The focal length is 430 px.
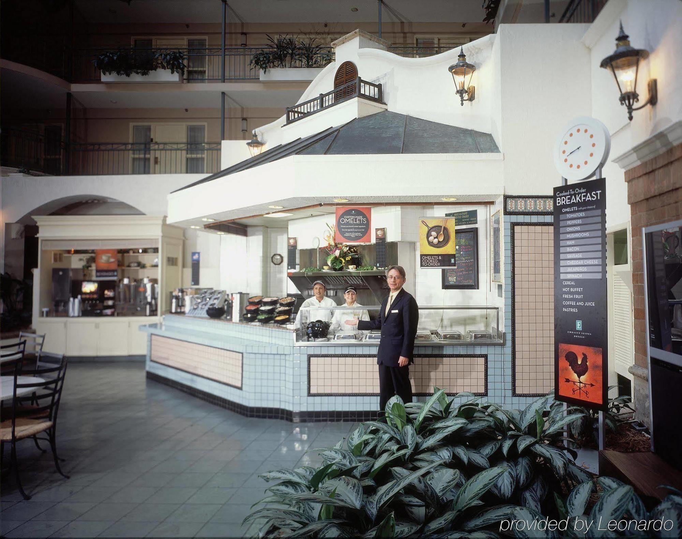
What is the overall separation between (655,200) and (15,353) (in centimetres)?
725

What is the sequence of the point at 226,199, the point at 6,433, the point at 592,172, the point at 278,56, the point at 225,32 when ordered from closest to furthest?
1. the point at 592,172
2. the point at 6,433
3. the point at 225,32
4. the point at 226,199
5. the point at 278,56

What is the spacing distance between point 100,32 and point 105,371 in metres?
6.44

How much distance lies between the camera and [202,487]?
370 cm

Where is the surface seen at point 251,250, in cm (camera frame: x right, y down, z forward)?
(-210, -46, 1018)

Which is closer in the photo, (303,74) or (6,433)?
(6,433)

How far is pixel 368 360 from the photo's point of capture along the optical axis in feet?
17.8

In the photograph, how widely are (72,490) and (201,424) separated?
6.23ft

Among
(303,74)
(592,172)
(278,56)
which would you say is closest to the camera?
(592,172)

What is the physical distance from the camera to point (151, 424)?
5492mm

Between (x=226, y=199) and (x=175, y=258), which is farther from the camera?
(x=175, y=258)

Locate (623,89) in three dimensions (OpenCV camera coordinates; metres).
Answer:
(2.35, -1.50, 3.61)

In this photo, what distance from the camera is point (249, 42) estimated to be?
6719 mm

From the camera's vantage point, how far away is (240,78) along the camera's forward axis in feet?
34.3

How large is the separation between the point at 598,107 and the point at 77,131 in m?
12.2

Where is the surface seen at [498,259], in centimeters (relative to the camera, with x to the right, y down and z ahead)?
(198, -13, 547)

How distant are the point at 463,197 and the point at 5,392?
5225 millimetres

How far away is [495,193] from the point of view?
5.26 metres

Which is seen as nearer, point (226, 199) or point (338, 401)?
point (338, 401)

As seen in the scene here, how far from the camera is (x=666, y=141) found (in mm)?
3219

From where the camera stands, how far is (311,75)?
964 centimetres

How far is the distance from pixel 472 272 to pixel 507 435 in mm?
4521

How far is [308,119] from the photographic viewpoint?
24.7ft
